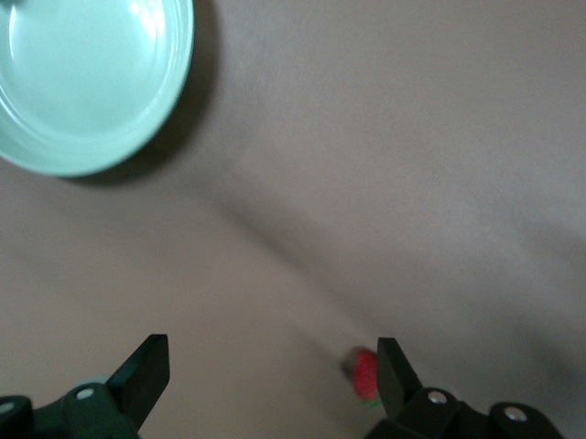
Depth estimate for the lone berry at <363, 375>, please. 25.7 centimetres
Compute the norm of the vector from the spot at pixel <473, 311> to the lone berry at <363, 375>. 9.0 centimetres
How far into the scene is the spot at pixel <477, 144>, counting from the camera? 22.9 centimetres
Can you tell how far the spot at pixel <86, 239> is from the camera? 28.0 centimetres
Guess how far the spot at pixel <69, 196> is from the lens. 27.6 centimetres
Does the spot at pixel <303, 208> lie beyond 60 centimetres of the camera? no
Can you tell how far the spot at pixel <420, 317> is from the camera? 25.1 centimetres
